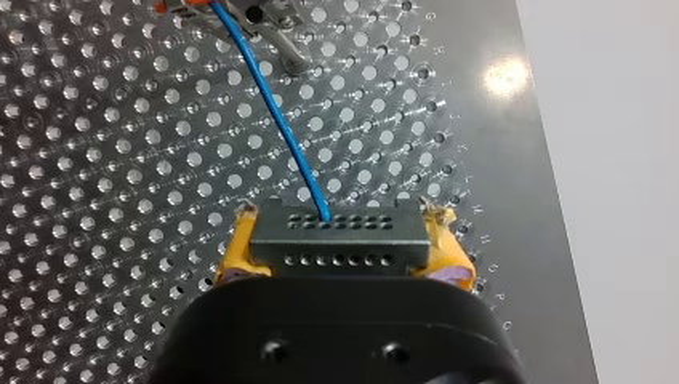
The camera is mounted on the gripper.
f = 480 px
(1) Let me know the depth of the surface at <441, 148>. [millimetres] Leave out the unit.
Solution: 299
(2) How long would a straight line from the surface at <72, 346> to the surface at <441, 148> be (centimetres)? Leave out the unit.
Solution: 28.1
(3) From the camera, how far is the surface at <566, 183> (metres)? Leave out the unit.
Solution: 0.305
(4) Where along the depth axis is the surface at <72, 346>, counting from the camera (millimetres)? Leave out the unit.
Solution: 330
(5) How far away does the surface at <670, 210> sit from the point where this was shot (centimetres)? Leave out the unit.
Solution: 30.7
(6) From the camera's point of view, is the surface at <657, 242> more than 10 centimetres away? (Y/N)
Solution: Y
